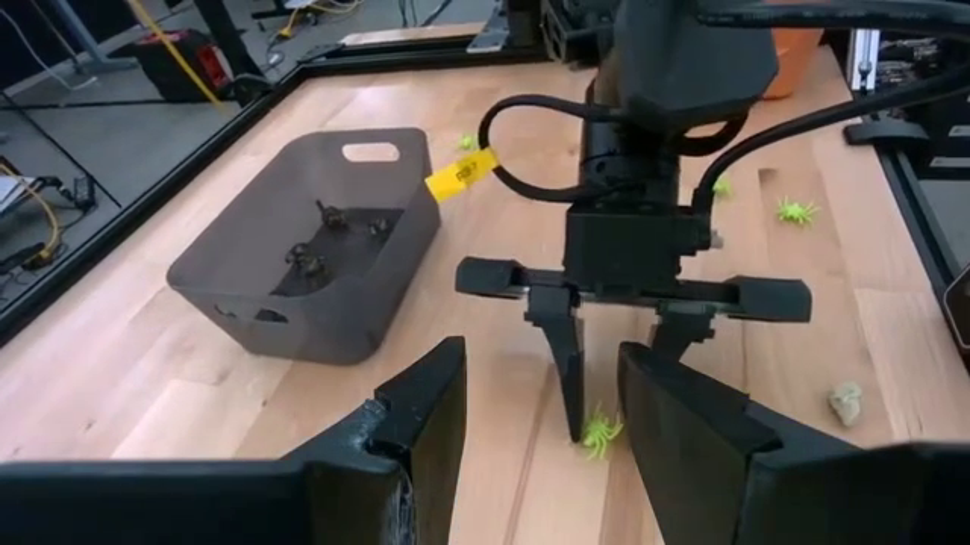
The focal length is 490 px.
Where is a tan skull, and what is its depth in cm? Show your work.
Pixel: (846, 401)
Edges: (840, 387), (856, 419)
Size in the image = √((856 − 840)² + (419 − 387)²) = 36 px
True size ≈ 1.8 cm
Distance from the camera = focal length × true size / size in the image = 490 × 1.8 / 36 = 24.5 cm
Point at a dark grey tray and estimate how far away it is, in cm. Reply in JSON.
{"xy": [303, 241], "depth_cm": 45.7}
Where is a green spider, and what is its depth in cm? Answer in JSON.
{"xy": [602, 433], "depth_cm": 27.4}
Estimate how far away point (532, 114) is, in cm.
57.2
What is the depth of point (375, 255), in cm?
43.3
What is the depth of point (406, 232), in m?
0.379
